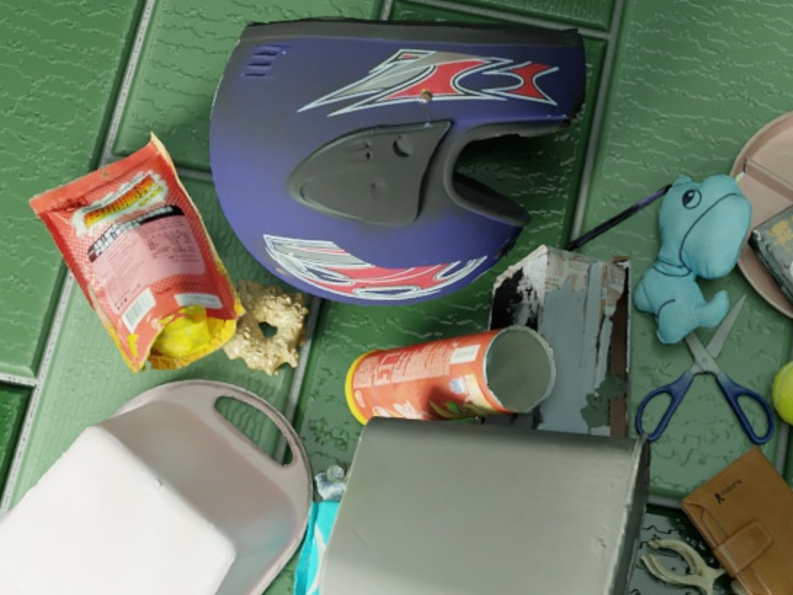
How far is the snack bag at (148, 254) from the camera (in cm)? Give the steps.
Edge pixels: (95, 171), (194, 361)
Actual size parallel to the image plane ≈ 18.8 cm
Apparent size = √((194 - 95)² + (361 - 171)²) = 214 px
Focal length ≈ 1340 px
Depth = focal length · actual size / apparent size = 1340 · 18.8 / 214 = 117.7 cm
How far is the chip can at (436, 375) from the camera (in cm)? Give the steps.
Edge pixels: (345, 383), (555, 367)
Actual size parallel to the image plane ≈ 17.4 cm
Apparent size = √((555 - 345)² + (383 - 367)²) = 211 px
Depth = focal length · actual size / apparent size = 1340 · 17.4 / 211 = 110.5 cm
